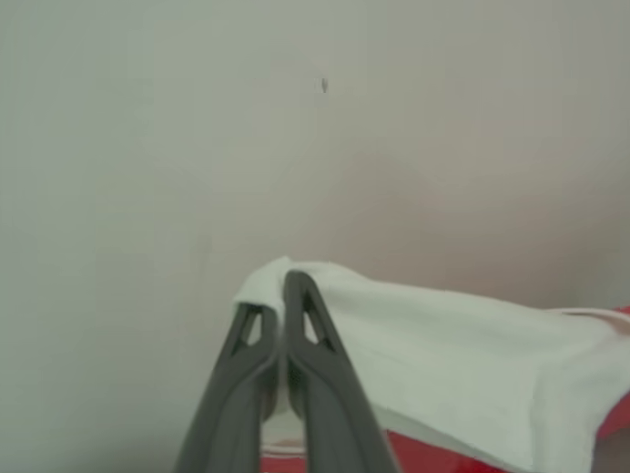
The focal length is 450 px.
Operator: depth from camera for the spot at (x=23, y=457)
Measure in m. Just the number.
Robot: 0.372
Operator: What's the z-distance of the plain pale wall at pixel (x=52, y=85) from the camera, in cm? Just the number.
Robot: 20.8
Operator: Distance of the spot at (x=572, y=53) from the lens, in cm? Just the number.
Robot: 33.6
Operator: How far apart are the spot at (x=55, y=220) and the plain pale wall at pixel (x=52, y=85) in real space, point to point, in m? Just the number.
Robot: 0.077
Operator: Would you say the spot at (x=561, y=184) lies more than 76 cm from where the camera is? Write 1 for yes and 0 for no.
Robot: 0
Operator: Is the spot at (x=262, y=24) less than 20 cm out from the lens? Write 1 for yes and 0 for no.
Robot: 0
